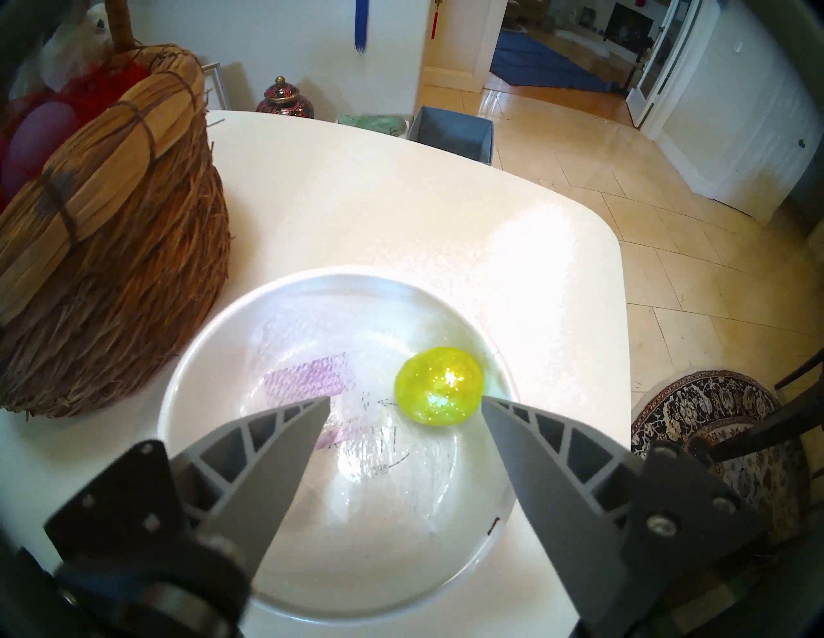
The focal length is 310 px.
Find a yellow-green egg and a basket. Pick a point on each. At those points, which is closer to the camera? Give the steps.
Yellow-green egg: pixel (440, 386), depth ≈ 12.9 cm
Basket: pixel (111, 275), depth ≈ 10.2 cm
Comparison: 10.2 < 12.9
Answer: basket
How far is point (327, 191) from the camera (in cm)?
25.8
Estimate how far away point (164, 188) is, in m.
0.112
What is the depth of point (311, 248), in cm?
22.4
